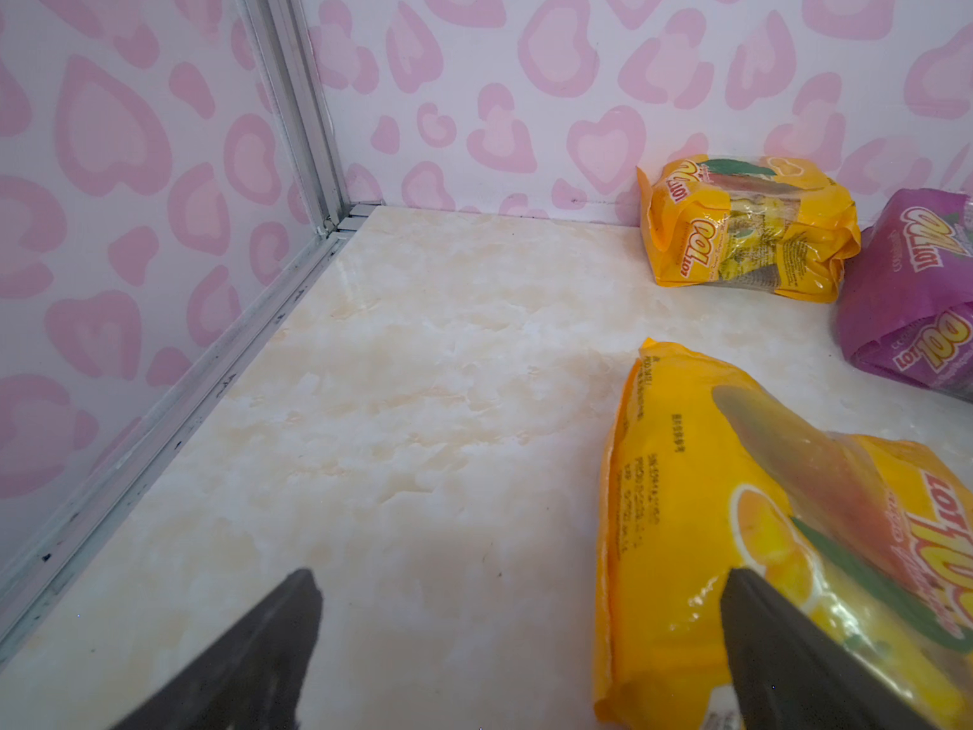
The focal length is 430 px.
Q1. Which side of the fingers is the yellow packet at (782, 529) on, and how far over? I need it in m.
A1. right 0.080 m

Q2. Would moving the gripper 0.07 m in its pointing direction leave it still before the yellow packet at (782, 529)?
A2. nope

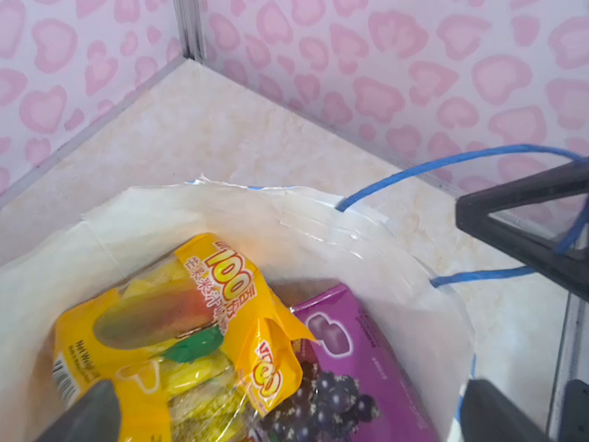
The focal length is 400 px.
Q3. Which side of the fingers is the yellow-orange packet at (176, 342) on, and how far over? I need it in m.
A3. left 0.073 m

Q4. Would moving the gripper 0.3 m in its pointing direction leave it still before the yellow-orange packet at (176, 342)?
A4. nope

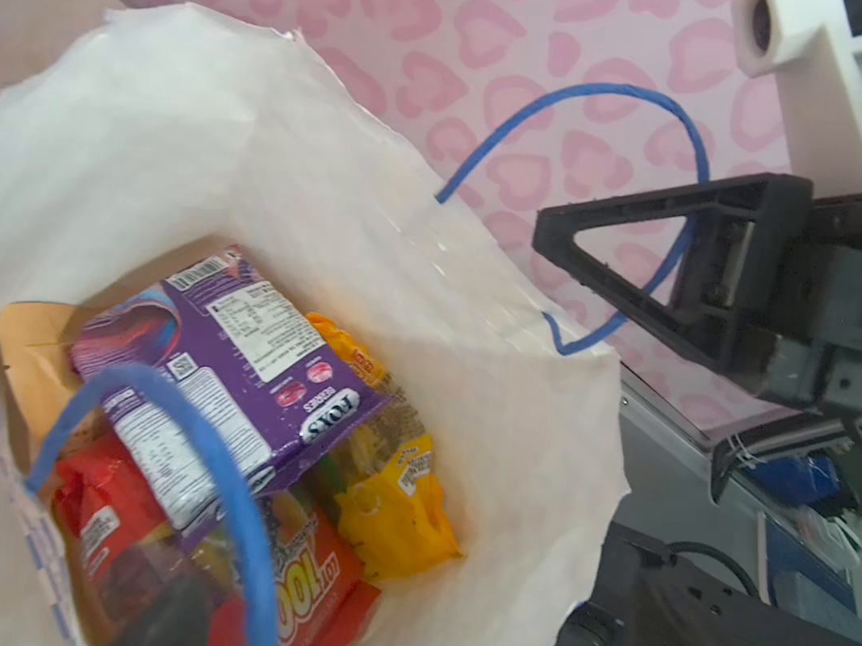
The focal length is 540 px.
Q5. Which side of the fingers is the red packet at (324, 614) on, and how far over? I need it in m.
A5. left 0.052 m

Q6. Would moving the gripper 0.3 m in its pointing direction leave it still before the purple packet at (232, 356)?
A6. nope

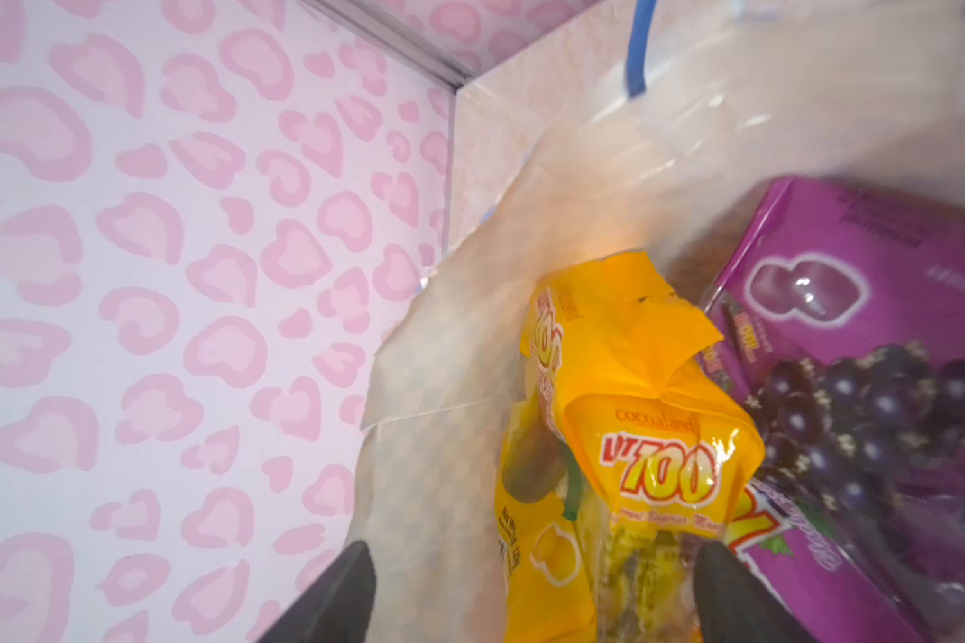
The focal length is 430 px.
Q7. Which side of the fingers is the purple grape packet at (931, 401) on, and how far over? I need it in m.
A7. right 0.112 m

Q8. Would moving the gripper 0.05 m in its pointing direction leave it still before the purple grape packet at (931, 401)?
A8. nope

